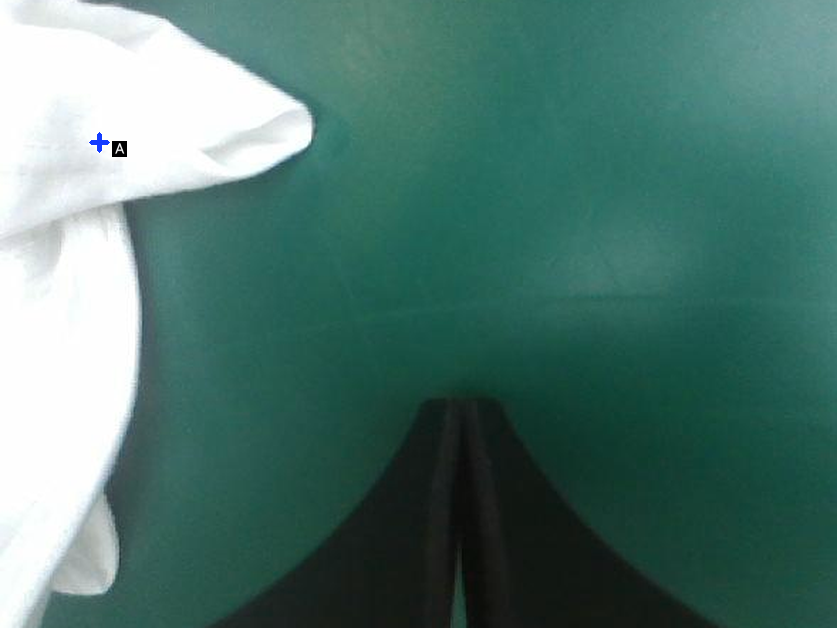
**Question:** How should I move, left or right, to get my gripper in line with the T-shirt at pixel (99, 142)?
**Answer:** Left

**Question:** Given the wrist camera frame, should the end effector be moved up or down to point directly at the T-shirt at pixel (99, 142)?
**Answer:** Up

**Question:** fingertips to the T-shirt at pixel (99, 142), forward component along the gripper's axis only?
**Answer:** 0.027m

